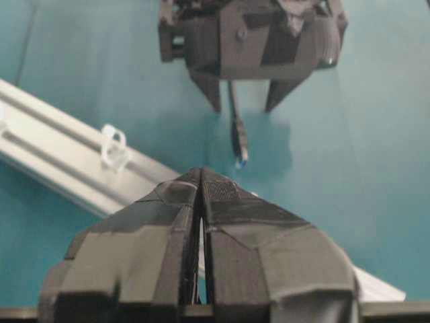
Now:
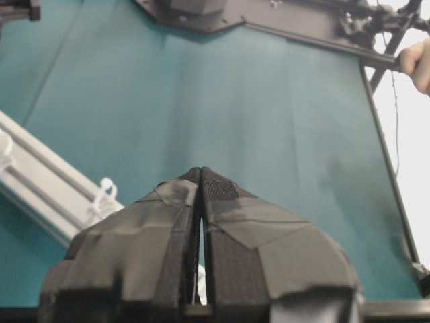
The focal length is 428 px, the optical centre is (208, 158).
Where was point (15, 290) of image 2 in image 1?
[39, 261]
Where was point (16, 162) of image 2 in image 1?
[12, 125]
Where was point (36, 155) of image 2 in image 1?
[32, 113]
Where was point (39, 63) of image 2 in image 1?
[21, 11]
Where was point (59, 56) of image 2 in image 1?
out of view
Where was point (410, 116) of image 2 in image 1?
out of view
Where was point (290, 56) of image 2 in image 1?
out of view
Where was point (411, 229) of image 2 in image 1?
out of view
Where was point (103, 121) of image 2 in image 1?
[101, 60]
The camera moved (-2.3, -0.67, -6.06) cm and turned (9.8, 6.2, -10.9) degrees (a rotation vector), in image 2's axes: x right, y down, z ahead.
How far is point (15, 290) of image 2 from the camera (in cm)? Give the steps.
In image 1: (39, 261)
Lens distortion: small
With the camera's turn undone = (39, 261) rotated by (-9.8, -6.2, 10.9) degrees = (-54, 307)
Disparity in x = -54 − 15 = -69 px
Pixels from centre = -54 − 208 = -262 px
Depth = (focal length × move right − pixels from centre × move ahead) ÷ disparity = (428 × (-2.3) − (-262) × (-6.06)) ÷ (-69) = (-984.4 − 1587.72) ÷ (-69) = -2572.12 ÷ (-69) = 37.3 cm
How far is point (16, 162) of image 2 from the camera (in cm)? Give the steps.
In image 1: (12, 125)
Lens distortion: small
With the camera's turn undone = (12, 125) rotated by (-9.8, -6.2, 10.9) degrees = (-42, 155)
Disparity in x = -42 − 16 = -58 px
Pixels from centre = -42 − 208 = -250 px
Depth = (focal length × move right − pixels from centre × move ahead) ÷ disparity = (428 × (-2.3) − (-250) × (-6.06)) ÷ (-58) = (-984.4 − 1515) ÷ (-58) = -2499.4 ÷ (-58) = 43.1 cm
